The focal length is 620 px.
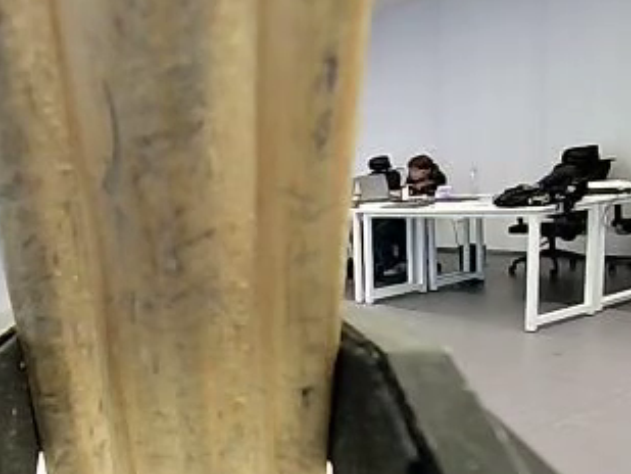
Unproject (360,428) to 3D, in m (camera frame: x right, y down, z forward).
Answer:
(0.005, 0.023, 0.075)

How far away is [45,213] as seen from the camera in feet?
0.221

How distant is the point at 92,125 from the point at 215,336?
0.029 meters

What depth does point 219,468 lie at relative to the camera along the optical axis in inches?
3.21

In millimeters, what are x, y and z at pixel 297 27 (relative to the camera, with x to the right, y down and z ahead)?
(-2, -21, 67)

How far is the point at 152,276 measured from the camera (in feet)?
0.232

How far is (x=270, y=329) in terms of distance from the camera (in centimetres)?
7.7

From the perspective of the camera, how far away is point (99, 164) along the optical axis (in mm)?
67

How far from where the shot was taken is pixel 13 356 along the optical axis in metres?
0.073

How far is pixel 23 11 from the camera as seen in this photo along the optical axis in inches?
2.42

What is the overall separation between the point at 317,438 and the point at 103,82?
5.3 centimetres

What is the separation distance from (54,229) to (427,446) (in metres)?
0.046

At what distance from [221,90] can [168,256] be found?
0.019 m

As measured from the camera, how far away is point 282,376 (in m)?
0.080

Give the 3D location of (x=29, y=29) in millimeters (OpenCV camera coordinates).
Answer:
(-30, -22, 62)

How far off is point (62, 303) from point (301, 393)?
0.033 m

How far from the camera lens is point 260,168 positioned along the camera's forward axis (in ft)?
0.227
